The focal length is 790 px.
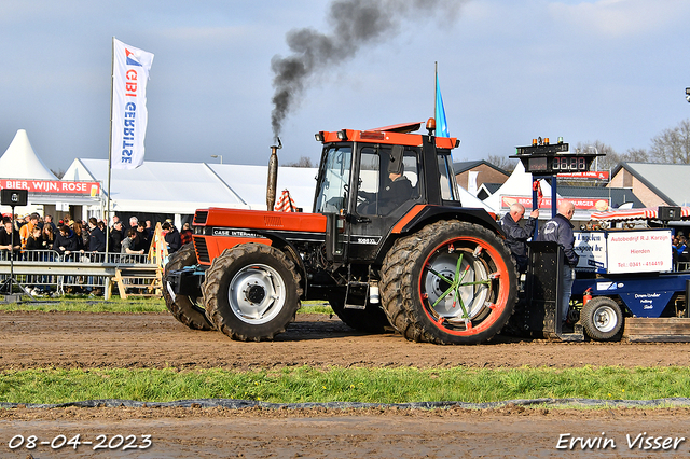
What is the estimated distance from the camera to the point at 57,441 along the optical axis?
4730 millimetres

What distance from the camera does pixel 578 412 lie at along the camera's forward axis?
6.05 metres

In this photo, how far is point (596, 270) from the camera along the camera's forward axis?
10.5 meters

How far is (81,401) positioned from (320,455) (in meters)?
2.12

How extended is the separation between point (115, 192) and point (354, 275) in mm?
17809

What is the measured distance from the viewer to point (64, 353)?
8.08m

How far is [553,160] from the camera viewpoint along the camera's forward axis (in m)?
13.5

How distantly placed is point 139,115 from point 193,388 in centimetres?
1368

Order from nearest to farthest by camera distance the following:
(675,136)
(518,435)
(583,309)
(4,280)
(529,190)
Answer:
(518,435) < (583,309) < (4,280) < (529,190) < (675,136)

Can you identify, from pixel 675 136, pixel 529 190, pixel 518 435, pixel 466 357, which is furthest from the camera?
pixel 675 136

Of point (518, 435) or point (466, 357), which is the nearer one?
point (518, 435)

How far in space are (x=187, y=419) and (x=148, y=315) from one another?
752cm

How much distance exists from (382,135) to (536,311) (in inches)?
119

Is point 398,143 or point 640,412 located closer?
point 640,412

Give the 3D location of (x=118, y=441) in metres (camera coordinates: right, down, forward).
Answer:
(-1.37, 1.28, 4.79)

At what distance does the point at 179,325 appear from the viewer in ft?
36.1

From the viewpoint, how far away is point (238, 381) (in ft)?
21.5

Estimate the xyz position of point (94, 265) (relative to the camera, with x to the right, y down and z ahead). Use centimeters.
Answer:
(-503, 72, 1587)

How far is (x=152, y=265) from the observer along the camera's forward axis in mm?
16016

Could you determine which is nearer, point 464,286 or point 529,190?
point 464,286

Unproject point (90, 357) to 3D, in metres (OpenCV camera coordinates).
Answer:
(-2.54, 1.27, 7.89)

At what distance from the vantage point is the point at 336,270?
9.66 metres

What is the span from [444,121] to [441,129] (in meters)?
0.35
